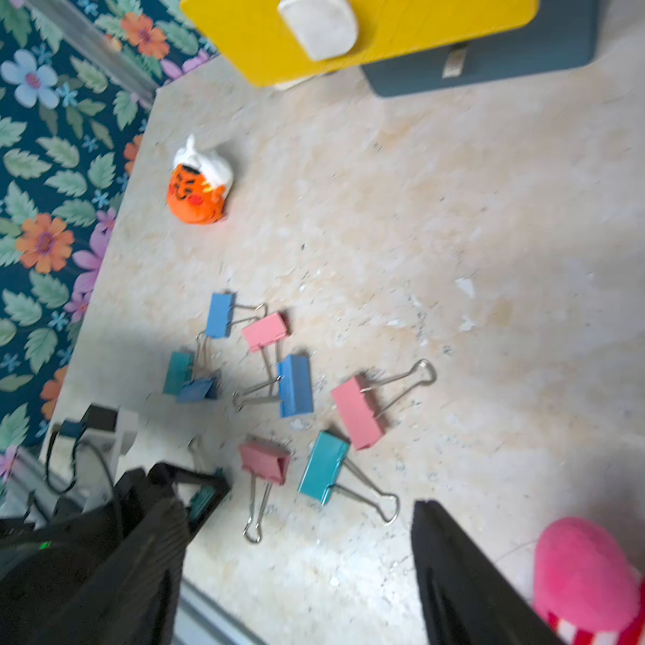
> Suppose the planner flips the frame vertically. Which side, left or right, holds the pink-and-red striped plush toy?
right
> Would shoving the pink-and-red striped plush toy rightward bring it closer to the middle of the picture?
no
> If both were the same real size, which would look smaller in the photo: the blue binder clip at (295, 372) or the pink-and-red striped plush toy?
the blue binder clip
